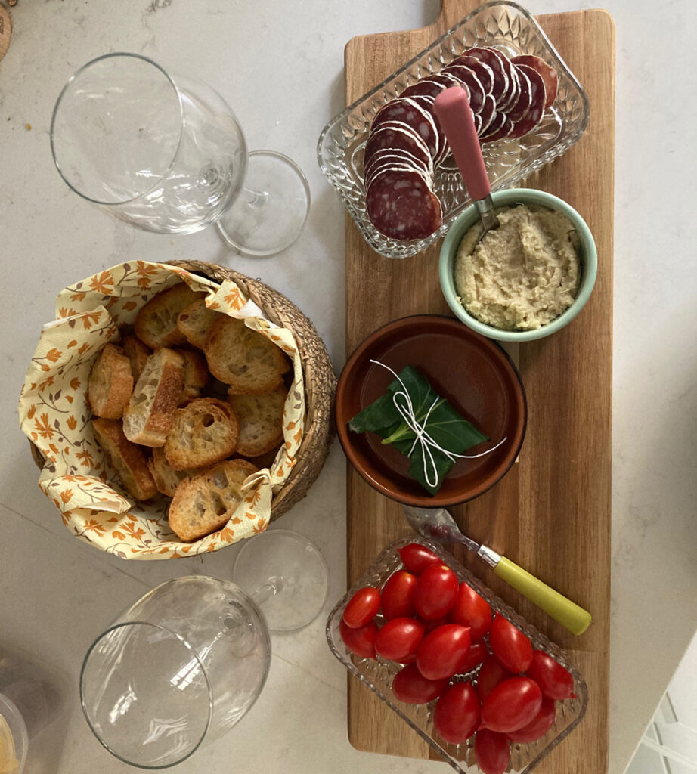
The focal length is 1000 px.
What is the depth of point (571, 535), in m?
0.734
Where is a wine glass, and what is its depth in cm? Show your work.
Pixel: (171, 157)
Endpoints: (60, 94), (302, 227)
Apparent span = √((302 - 60)² + (227 - 94)²) = 276 px
Real span ≈ 18.1 cm
Depth = focal length × real span / apparent span = 1000 × 18.1 / 276 = 65.6 cm
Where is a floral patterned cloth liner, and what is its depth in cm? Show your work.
Pixel: (72, 414)
Endpoints: (98, 272), (168, 558)
Apparent span = √((168 - 98)² + (558 - 272)²) = 294 px
Real span ≈ 20.3 cm
Depth = focal length × real span / apparent span = 1000 × 20.3 / 294 = 69.0 cm
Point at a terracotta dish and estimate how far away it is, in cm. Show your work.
Pixel: (455, 383)
Endpoints: (353, 352), (514, 457)
Apparent span = √((514 - 353)² + (457 - 352)²) = 192 px
Real span ≈ 14.1 cm
Depth = focal length × real span / apparent span = 1000 × 14.1 / 192 = 73.4 cm
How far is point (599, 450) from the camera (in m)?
0.728
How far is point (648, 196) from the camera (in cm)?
75.0
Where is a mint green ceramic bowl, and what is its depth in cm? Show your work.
Pixel: (503, 202)
Endpoints: (441, 284), (595, 243)
Apparent span = √((595 - 441)² + (284 - 243)²) = 159 px
Real span ≈ 10.9 cm
Depth = focal length × real span / apparent span = 1000 × 10.9 / 159 = 68.6 cm
